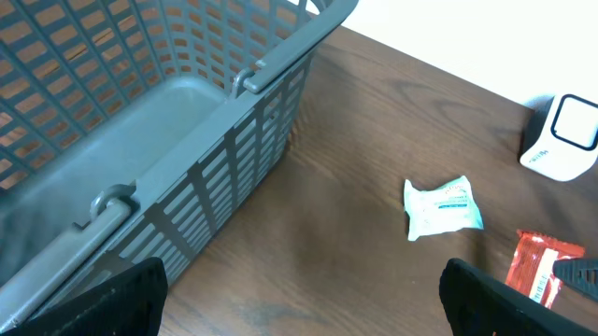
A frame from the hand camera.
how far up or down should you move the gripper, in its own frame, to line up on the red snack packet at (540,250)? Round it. down by 5 inches
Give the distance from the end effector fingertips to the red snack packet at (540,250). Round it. 12 inches
